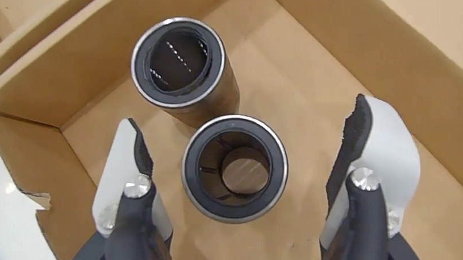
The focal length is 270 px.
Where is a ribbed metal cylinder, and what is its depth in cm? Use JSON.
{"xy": [182, 70], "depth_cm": 16.5}
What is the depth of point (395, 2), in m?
0.151
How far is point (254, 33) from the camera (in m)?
0.220
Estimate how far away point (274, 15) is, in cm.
22.3
